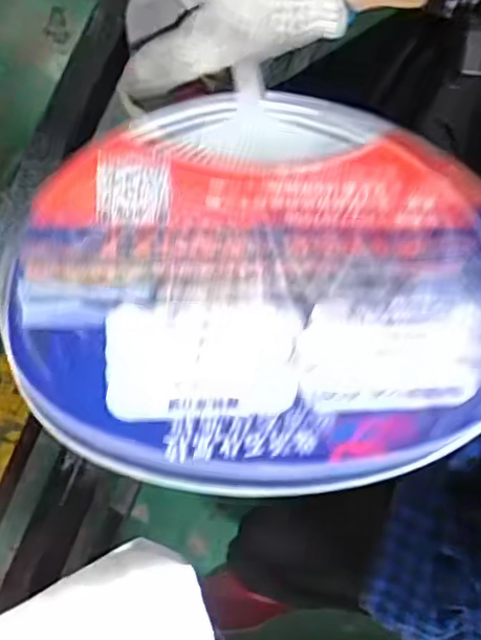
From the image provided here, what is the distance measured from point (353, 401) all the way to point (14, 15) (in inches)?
67.46

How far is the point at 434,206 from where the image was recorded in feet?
1.087

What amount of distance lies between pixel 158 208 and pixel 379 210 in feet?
0.350

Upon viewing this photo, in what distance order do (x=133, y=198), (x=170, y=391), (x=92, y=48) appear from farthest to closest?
1. (x=92, y=48)
2. (x=133, y=198)
3. (x=170, y=391)

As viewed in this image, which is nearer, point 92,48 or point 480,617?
point 92,48

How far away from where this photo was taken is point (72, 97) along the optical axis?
0.483 meters

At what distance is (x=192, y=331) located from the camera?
29.3 centimetres

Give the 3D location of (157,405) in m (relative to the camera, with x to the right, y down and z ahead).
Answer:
(-0.034, 0.036, 0.282)

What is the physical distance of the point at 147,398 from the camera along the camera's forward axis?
28.2 centimetres

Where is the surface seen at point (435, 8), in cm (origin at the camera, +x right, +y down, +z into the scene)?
(10.8, -17.2, 38.8)

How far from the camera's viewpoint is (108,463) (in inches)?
10.74

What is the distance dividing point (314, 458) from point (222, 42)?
0.706 feet

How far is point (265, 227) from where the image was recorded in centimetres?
32.7

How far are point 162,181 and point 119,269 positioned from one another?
51mm

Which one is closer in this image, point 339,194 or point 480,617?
point 339,194

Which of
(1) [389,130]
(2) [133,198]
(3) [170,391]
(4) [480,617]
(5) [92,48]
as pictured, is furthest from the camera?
(4) [480,617]

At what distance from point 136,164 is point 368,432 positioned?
6.48 inches

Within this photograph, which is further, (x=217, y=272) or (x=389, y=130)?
(x=389, y=130)

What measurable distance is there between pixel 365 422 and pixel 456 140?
276 millimetres

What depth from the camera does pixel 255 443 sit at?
0.283m

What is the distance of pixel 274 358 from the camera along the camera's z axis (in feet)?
0.976

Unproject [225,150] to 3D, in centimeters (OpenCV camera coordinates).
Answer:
(-0.7, -8.4, 34.4)

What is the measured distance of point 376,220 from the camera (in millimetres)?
332
